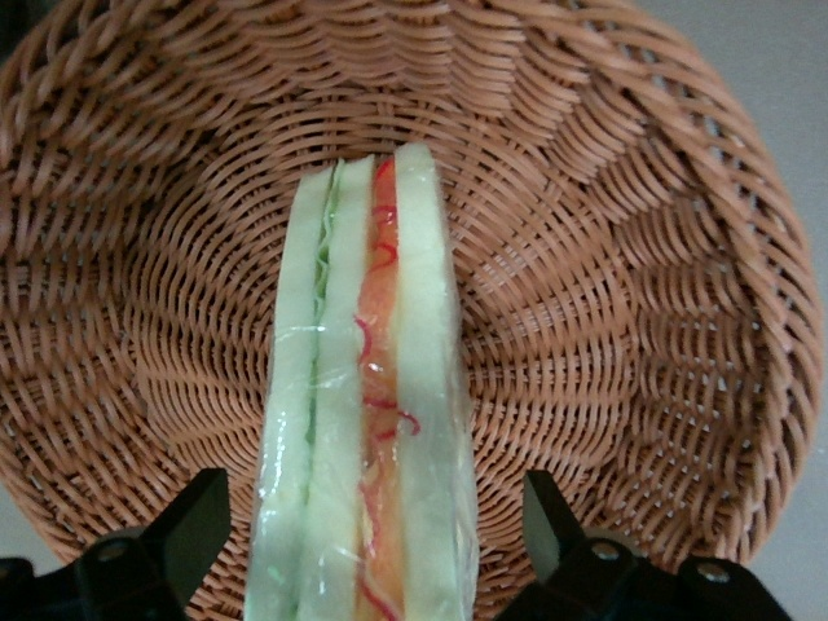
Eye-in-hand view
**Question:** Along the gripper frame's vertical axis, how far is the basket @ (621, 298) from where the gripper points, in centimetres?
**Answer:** 5cm up.

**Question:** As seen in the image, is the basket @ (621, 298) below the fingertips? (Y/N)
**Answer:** N.

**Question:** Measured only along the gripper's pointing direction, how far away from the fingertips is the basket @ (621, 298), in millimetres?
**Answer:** About 31mm.

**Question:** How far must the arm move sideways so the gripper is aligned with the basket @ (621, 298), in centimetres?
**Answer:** 9cm right.

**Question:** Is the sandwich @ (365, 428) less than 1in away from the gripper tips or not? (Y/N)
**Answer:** N.

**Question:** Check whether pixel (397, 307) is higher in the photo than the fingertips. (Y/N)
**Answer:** Y.

